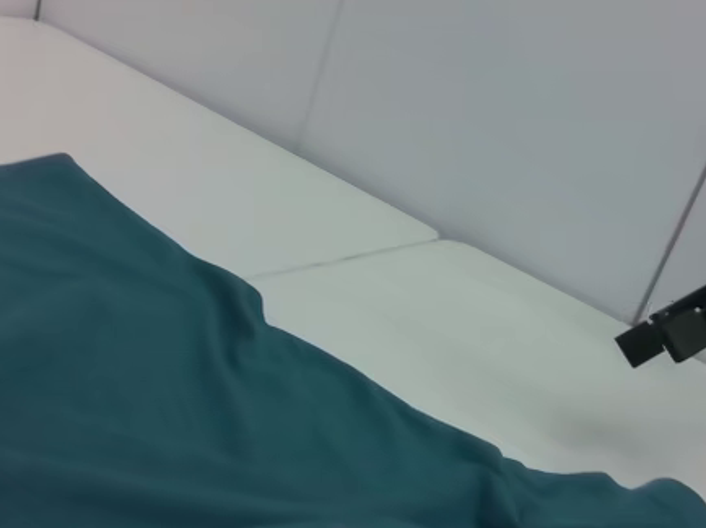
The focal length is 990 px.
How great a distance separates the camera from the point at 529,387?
25.80 inches

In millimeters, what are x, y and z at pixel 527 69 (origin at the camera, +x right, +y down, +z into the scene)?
(153, -170, 877)

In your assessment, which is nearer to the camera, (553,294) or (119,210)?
(119,210)

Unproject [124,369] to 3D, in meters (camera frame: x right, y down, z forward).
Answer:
(-0.116, 0.054, 0.504)

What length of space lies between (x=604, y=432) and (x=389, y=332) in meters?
0.153

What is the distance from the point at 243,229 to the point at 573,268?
0.992 ft

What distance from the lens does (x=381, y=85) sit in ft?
3.143

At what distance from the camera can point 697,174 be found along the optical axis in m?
0.811

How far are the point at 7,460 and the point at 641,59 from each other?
24.30 inches

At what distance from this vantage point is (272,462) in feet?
1.515

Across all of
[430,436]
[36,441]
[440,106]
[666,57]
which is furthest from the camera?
[440,106]

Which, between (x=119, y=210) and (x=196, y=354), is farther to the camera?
(x=119, y=210)

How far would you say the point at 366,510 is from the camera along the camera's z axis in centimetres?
43.1

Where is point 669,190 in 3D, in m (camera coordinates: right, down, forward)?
(0.260, -0.060, 0.824)

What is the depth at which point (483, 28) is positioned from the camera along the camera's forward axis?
2.937ft

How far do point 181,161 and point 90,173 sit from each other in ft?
0.377

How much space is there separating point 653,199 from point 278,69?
40.3cm

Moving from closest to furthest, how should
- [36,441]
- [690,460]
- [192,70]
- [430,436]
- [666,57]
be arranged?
[36,441], [430,436], [690,460], [666,57], [192,70]

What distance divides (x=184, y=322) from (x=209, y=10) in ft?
1.882

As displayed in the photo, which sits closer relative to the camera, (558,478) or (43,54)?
(558,478)

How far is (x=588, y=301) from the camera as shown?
34.17 inches

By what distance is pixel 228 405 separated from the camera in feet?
1.648

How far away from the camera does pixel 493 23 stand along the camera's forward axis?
2.919 feet
